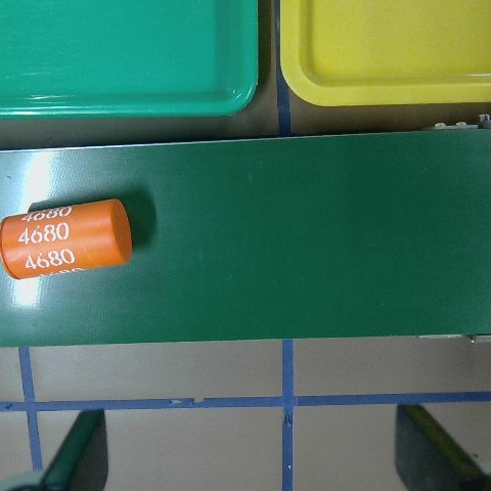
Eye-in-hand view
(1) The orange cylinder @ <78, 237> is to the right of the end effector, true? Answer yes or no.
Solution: no
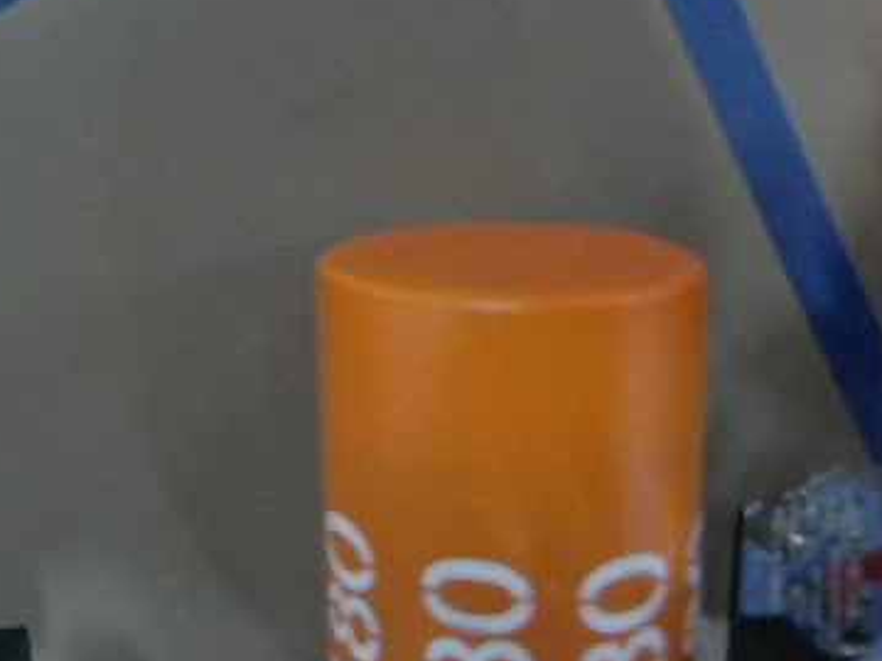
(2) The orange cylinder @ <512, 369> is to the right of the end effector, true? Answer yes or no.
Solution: yes
